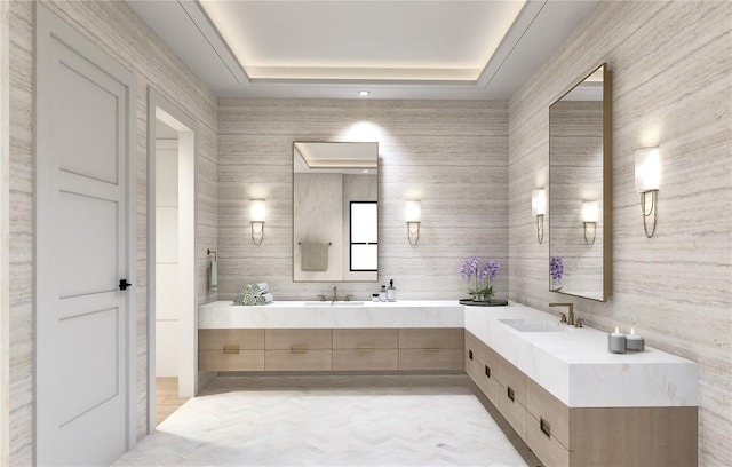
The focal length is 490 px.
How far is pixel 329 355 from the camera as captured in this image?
449cm

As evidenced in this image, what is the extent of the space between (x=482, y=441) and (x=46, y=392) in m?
2.57

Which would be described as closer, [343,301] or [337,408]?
[337,408]

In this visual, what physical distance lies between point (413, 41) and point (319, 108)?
50.5 inches

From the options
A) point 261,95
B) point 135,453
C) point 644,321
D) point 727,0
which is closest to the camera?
point 727,0

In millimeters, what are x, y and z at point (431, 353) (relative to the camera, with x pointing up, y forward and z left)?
(-1085, 4492, -597)

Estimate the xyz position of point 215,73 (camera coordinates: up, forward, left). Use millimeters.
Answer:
(1385, 4297, 1306)

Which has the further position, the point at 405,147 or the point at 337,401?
the point at 405,147

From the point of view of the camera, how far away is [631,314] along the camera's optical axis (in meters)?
2.67

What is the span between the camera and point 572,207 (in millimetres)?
3264

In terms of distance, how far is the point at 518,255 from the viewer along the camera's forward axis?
4.68 m

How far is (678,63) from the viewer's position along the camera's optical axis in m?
2.29

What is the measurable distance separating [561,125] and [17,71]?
317cm

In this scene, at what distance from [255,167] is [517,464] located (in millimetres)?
3498

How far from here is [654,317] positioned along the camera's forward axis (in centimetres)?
246

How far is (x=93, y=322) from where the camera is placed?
270 centimetres

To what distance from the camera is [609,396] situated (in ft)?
7.05

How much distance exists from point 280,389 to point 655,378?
3.26 meters

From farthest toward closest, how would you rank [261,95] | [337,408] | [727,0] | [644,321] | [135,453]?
[261,95]
[337,408]
[135,453]
[644,321]
[727,0]

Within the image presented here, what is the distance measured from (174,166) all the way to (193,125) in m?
0.99

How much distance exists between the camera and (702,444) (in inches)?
83.3

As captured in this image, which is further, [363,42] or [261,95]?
[261,95]

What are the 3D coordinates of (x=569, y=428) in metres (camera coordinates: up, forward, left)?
(-0.86, 2.17, -0.89)
